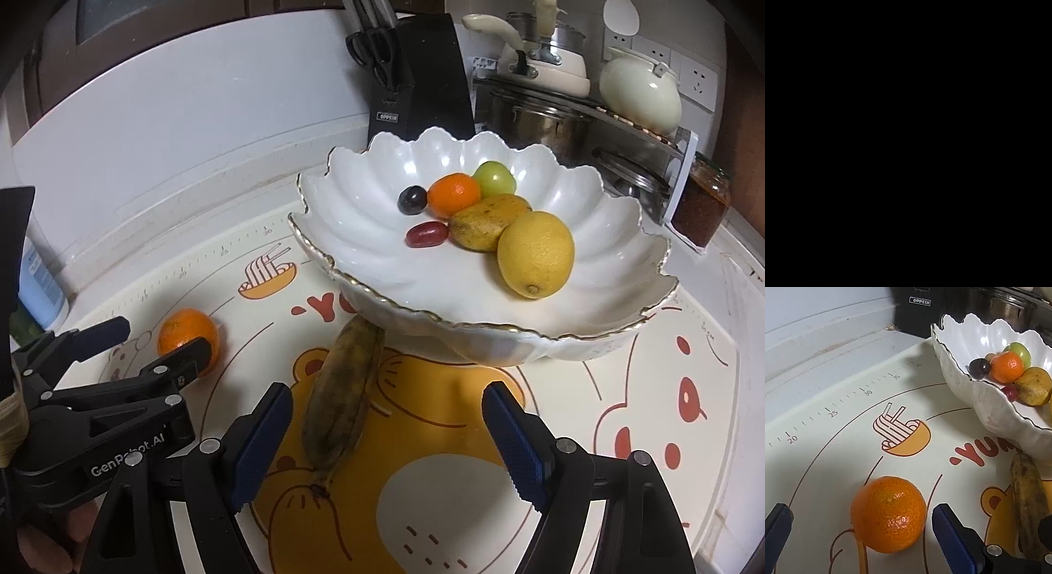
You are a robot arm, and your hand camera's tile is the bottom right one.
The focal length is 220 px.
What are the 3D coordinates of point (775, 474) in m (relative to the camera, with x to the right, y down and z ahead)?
(-0.106, 0.035, 0.151)

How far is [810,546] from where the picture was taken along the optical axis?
0.118 m

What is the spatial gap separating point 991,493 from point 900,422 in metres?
0.106

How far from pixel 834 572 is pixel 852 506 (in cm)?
4.6

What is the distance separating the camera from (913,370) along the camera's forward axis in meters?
0.286

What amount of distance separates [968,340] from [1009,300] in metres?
0.281

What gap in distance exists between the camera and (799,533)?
0.400ft

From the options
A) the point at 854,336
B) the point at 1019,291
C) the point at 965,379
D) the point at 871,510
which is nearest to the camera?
the point at 871,510

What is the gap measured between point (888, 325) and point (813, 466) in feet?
1.123

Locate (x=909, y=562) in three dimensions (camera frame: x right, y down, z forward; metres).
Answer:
(0.004, 0.082, 0.121)

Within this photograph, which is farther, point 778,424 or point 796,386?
point 796,386

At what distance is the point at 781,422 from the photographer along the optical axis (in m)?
0.194

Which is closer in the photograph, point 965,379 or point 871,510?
point 871,510

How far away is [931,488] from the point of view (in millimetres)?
163

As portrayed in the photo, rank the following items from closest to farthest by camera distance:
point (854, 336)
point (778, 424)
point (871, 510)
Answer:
point (871, 510)
point (778, 424)
point (854, 336)

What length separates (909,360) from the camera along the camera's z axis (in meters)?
0.308

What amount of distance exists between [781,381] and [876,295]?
9.80 inches

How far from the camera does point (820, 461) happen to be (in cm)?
16.7

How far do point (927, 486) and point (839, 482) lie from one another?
0.067 m

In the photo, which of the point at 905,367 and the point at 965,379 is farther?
the point at 905,367

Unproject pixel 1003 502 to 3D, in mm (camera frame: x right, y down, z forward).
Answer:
(79, 55, 160)

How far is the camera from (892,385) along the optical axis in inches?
10.06

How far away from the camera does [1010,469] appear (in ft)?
0.552
